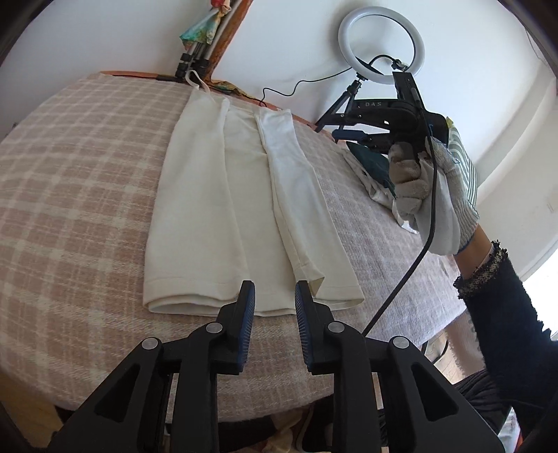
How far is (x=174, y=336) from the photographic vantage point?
0.12 meters

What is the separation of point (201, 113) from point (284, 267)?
0.906 ft

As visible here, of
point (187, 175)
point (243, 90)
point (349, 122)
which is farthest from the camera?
point (243, 90)

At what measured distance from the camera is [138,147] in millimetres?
201

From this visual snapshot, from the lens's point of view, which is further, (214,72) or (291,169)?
(214,72)

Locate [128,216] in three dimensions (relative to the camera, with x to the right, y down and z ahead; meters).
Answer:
(-0.124, -0.012, 0.149)

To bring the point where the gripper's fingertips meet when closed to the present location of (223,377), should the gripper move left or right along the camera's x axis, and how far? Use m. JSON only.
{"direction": "left", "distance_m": 0.034}

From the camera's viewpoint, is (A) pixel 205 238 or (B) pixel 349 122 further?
(B) pixel 349 122

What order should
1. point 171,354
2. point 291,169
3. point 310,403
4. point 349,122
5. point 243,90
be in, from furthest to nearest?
1. point 243,90
2. point 291,169
3. point 349,122
4. point 310,403
5. point 171,354

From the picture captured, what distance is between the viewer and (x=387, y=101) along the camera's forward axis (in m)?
0.19

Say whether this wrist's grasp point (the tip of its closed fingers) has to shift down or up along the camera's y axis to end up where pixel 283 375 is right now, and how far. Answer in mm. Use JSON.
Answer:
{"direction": "down", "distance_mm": 73}

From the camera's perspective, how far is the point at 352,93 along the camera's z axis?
0.48 metres

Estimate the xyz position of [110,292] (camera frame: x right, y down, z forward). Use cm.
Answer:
(-11.2, 4.2, 11.0)

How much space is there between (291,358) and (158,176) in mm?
209

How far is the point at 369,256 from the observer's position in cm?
28.3

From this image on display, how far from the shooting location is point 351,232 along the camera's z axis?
29.7cm

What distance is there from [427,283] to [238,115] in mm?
494

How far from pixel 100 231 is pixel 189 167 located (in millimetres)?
118

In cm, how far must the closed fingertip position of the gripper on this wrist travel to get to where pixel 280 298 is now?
4.6

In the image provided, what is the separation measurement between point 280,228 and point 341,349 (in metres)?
0.17

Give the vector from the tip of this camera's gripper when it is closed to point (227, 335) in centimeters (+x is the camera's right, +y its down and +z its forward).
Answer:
(-1.8, 0.4, -5.8)

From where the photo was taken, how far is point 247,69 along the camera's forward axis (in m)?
0.45

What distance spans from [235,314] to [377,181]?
404 mm

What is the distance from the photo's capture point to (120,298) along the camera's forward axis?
11.2 centimetres

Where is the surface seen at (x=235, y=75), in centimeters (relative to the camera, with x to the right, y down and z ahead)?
(-10.6, -41.7, 45.9)

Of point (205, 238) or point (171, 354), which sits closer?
point (171, 354)

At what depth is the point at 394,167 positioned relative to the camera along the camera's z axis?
22.3cm
